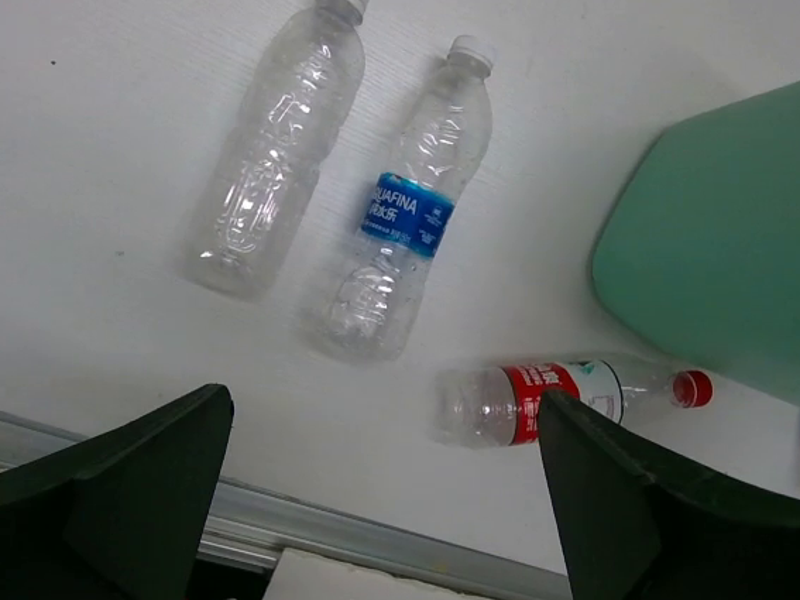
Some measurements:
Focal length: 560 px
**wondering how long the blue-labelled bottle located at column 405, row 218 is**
about 239mm

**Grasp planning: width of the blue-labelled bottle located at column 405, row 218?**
about 53mm

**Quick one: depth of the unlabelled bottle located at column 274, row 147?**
about 380mm

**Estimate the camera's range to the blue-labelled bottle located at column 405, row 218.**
about 360mm

